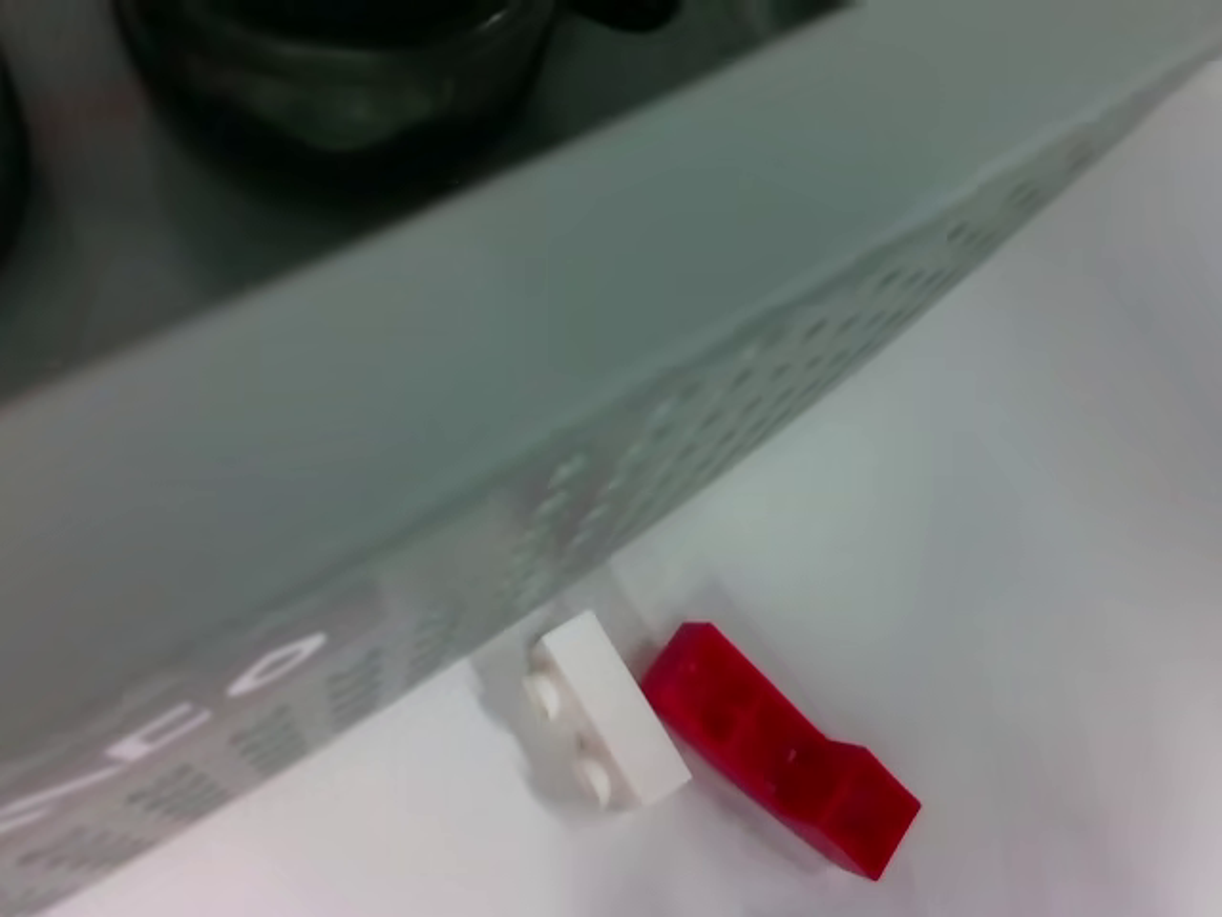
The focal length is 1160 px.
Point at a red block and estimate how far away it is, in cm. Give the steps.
Location: (783, 774)
Edges: (658, 655), (895, 847)
Span in pixels = sqrt((895 - 658)**2 + (847 - 655)**2) = 305 px
Physical span ~ 4.9 cm
Distance from the camera = focal length * physical span / span in pixels = 1160 * 4.9 / 305 = 18.6 cm
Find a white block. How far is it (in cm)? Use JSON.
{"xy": [602, 734], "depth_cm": 18.0}
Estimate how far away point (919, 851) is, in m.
0.199
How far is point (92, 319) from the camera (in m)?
0.198
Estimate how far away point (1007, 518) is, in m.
0.221
